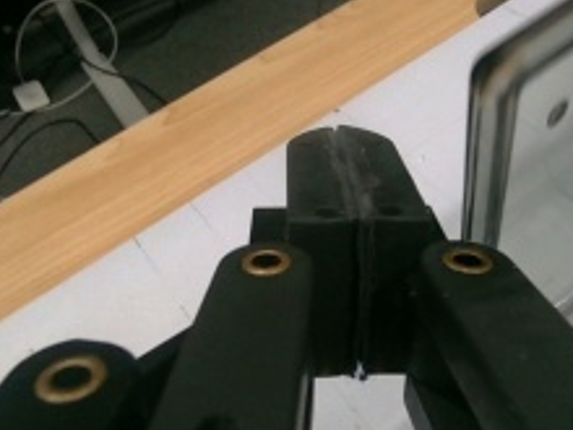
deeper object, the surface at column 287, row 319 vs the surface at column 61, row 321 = surface at column 61, row 321
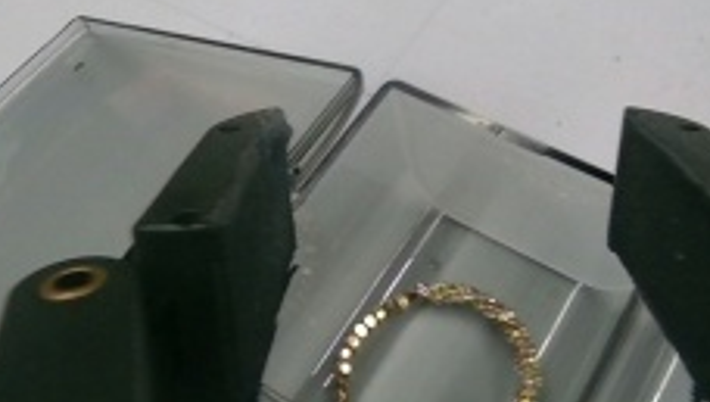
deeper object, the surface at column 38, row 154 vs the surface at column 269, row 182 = surface at column 38, row 154
